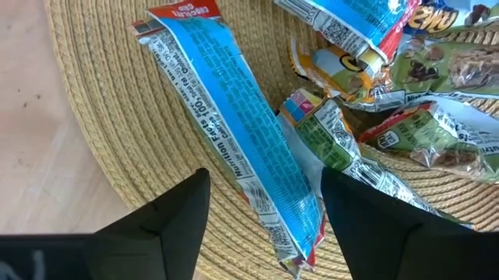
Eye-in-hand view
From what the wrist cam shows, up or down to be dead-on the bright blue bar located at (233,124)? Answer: Up
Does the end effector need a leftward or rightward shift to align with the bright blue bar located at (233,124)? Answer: Left
